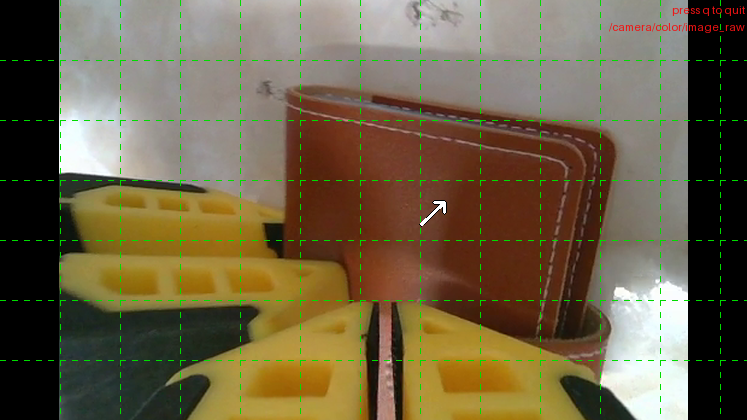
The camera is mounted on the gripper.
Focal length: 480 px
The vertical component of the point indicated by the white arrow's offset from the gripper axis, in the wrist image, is two centimetres up.
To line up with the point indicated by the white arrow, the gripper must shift right.
